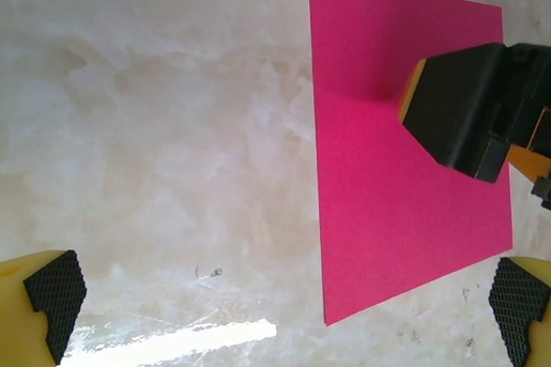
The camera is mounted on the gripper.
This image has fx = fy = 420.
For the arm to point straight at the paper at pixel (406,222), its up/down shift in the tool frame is 10 centimetres down.
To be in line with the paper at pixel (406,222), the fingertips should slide 7 centimetres right.
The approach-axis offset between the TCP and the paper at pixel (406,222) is 14 centimetres.
